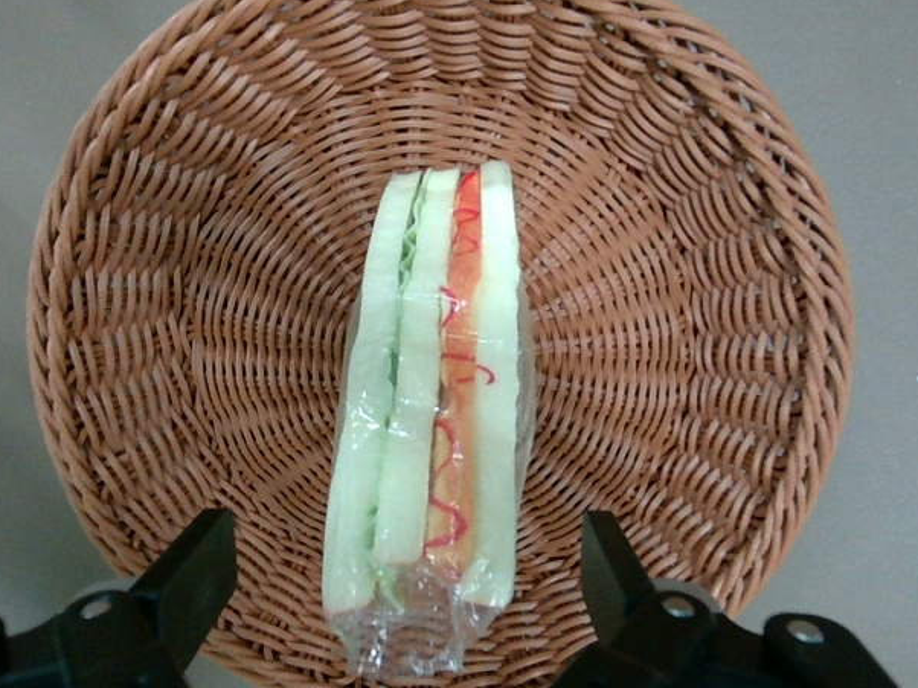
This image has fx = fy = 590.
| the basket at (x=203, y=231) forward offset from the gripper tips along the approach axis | 3.9 inches |
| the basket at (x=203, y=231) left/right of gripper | left |
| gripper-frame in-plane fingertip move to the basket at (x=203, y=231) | 3.7 inches to the left, 3.1 inches up |
